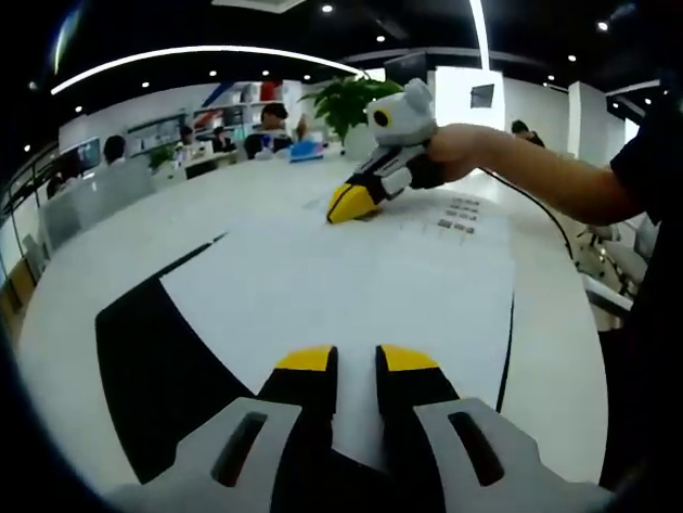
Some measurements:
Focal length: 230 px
**With the spot at (x=500, y=376) as zero, what's the depth of the spot at (x=460, y=71) (cm)? Return JSON.**
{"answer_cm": 325.3}

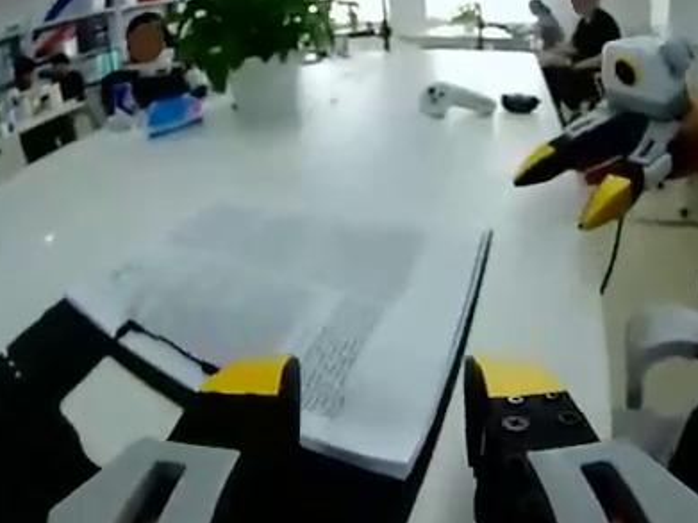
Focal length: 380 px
**With the spot at (x=589, y=272) as zero, what's the depth of the spot at (x=125, y=216) (cm)? Return JSON.**
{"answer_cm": 15.8}

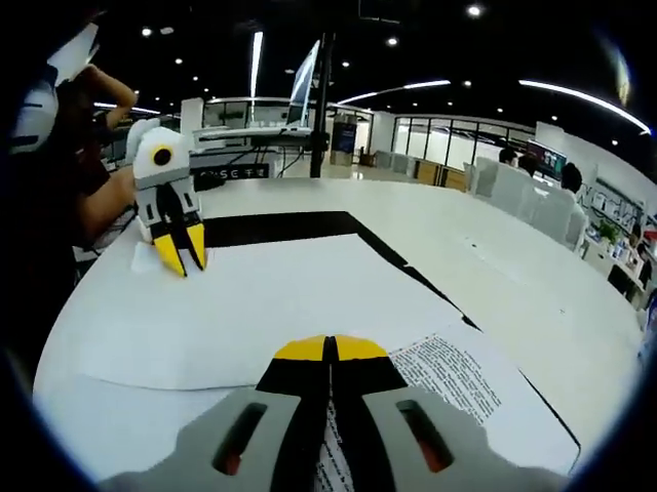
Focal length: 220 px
**With the spot at (x=182, y=260) as zero, what's the depth of the spot at (x=412, y=126) (cm)? Return JSON.**
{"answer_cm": 475.7}

